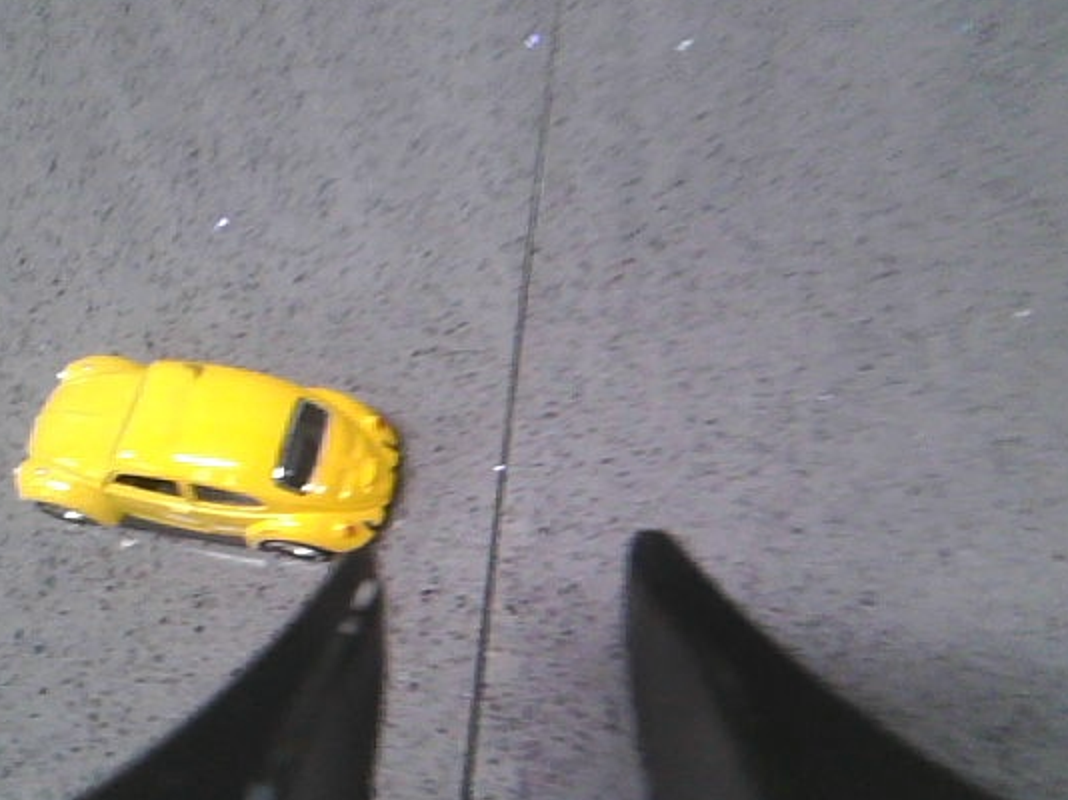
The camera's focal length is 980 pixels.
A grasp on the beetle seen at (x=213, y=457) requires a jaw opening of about 49 mm.
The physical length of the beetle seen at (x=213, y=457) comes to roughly 106 mm.
